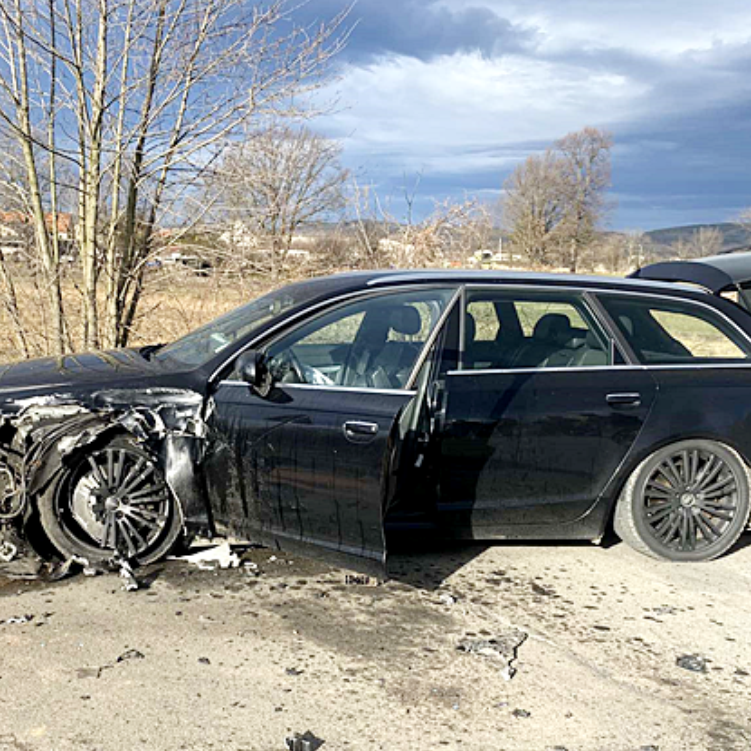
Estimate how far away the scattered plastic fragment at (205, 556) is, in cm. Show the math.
Opposite edges: (176, 558), (238, 552)
Real size ≈ 36.8 cm
Apparent size = sqrt((238 - 176)^2 + (558 - 552)^2) = 62 px
Focal length ≈ 890 px
Depth = focal length * real size / apparent size = 890 * 36.8 / 62 = 528.3 cm
